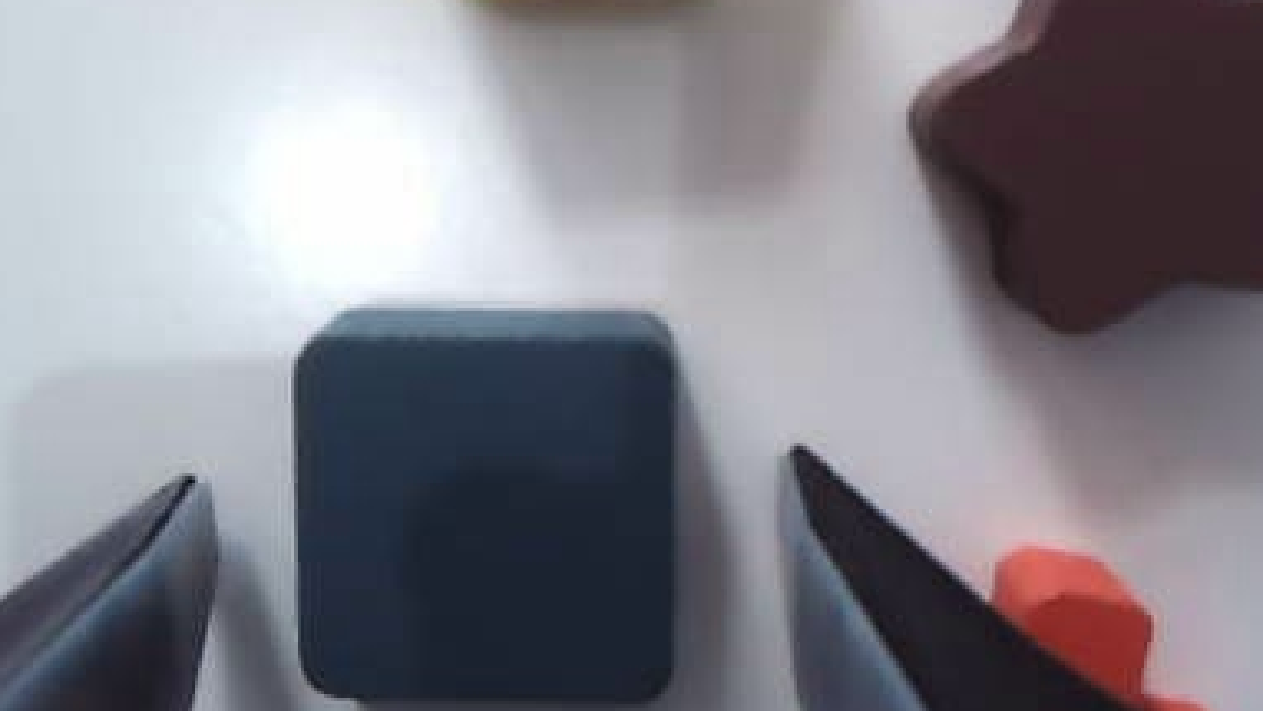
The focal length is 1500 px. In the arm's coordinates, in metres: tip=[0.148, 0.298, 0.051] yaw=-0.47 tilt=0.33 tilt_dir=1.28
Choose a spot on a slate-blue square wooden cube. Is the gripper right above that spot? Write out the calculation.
Slate-blue square wooden cube: pixel (484, 451)
Going straight down, the gripper lands at: (491, 507)
Offset right in the picture ~ 0.000 m
Offset up in the picture ~ 0.008 m
Picture right, in the arm's axes = (cos(yaw), sin(yaw)) = (cos(-0.47), sin(-0.47)) = (0.892, -0.453)
Picture up, in the arm's axes = (-sin(yaw), cos(yaw)) = (0.453, 0.892)
Move = offset right * picture right + offset up * picture up = 0.000 * (0.892, -0.453) + 0.008 * (0.453, 0.892) = (0.004, 0.007) m
New position = tip + move = (0.148, 0.298) + (0.004, 0.007) = (0.152, 0.305) m
Length of the move = sqrt(0.004**2 + 0.007**2) = 0.008 m
Lined up (within 0.02 m)? 0.008 < 0.02, so yes
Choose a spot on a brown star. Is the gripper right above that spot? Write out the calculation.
Brown star: pixel (1132, 130)
Going straight down, the gripper lands at: (491, 507)
Offset right in the picture ~ 0.050 m
Offset up in the picture ~ 0.039 m
Picture right, in the arm's axes = (cos(yaw), sin(yaw)) = (cos(-0.47), sin(-0.47)) = (0.892, -0.453)
Picture up, in the arm's axes = (-sin(yaw), cos(yaw)) = (0.453, 0.892)
Move = offset right * picture right + offset up * picture up = 0.050 * (0.892, -0.453) + 0.039 * (0.453, 0.892) = (0.062, 0.012) m
New position = tip + move = (0.148, 0.298) + (0.062, 0.012) = (0.210, 0.310) m
Length of the move = sqrt(0.062**2 + 0.012**2) = 0.063 m
Lined up (within 0.02 m)? 0.063 >= 0.02, so no
